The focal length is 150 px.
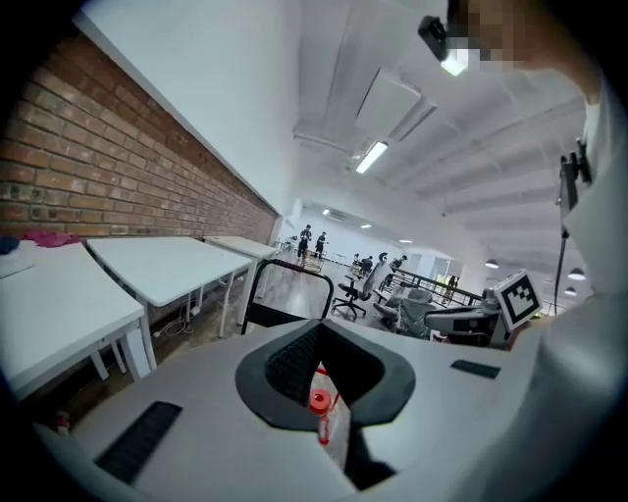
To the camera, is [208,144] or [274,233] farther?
[274,233]

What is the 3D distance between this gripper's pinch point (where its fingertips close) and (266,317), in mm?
911

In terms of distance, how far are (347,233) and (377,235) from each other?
113.4 centimetres

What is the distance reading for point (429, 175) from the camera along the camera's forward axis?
2.908 metres

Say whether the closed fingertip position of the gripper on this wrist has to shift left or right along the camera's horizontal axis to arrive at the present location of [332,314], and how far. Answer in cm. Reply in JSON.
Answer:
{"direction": "right", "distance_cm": 21.6}

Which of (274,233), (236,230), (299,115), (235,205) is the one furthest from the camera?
(274,233)

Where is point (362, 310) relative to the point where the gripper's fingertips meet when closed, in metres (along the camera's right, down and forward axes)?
(0.802, 1.048, 2.401)

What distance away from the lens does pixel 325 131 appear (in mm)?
2508

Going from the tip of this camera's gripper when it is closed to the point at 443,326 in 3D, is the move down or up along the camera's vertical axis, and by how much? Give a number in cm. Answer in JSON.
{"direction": "down", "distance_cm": 6.4}

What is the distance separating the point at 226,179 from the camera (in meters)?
1.229

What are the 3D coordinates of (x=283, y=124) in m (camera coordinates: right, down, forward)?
(-0.478, -1.733, 1.640)

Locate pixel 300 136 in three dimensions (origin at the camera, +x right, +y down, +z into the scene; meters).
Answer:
(-0.312, -2.064, 2.296)

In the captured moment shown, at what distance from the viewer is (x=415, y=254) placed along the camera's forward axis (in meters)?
4.833

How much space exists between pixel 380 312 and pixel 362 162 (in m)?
2.849

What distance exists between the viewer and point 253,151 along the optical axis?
129.2 cm

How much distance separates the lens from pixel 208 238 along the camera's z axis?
118.9 centimetres

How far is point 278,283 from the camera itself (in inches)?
109.83

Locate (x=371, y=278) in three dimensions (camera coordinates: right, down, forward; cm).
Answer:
(85.3, 46.6, 225.6)

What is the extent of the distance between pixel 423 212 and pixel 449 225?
1263mm

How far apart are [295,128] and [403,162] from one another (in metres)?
2.505

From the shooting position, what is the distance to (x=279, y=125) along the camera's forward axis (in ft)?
5.069

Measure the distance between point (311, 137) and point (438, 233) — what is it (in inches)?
187.60

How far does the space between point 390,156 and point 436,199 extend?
91.38 inches

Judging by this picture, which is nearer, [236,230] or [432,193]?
[236,230]

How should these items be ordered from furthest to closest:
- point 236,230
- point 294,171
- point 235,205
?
point 294,171 → point 236,230 → point 235,205

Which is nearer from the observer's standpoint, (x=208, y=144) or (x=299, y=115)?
(x=208, y=144)

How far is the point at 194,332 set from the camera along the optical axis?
3.012 ft
